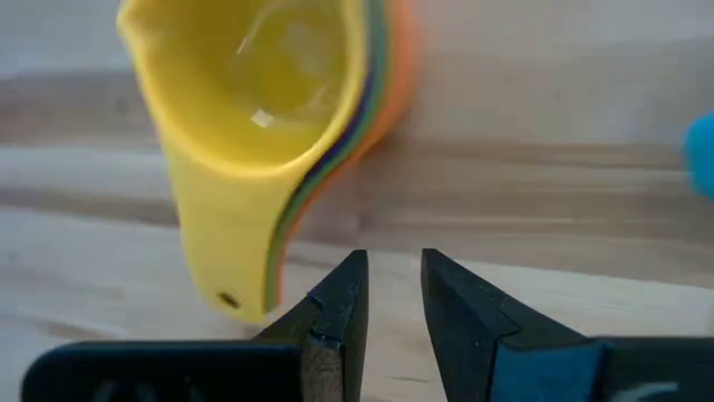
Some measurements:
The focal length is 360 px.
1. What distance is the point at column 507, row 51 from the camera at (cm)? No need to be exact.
14 cm
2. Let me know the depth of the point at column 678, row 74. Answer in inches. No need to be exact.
5 in
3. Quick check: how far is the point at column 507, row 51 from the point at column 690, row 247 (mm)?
102 mm
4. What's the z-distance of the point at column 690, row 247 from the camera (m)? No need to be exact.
0.14 m
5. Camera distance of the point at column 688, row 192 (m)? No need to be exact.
0.13 m
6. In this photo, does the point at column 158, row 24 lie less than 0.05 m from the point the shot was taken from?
No
